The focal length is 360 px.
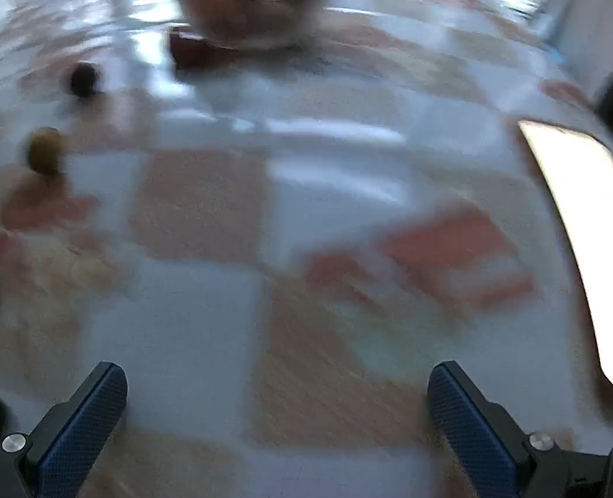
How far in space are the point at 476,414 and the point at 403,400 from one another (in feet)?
0.113

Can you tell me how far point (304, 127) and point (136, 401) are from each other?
144mm

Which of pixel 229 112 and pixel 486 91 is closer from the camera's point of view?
pixel 229 112

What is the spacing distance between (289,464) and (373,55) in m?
0.239

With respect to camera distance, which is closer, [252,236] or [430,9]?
[252,236]

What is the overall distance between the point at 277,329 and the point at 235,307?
0.055 ft

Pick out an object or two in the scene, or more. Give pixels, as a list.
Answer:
- lit phone (602, 250)

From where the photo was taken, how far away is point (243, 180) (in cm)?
15.4

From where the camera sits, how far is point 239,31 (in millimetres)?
197

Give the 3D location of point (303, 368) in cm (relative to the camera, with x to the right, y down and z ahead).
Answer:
(-0.1, 3.9, 11.4)

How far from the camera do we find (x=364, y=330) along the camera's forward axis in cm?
12.2

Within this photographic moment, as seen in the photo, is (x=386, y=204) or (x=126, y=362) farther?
(x=386, y=204)

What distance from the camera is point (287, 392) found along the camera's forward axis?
110 mm

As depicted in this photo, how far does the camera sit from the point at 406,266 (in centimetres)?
13.5

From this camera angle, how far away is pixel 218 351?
11.5 cm

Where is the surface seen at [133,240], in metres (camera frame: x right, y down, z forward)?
(-0.071, -0.004, 0.136)

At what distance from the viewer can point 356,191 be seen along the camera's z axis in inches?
6.03

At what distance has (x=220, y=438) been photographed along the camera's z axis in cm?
10.0
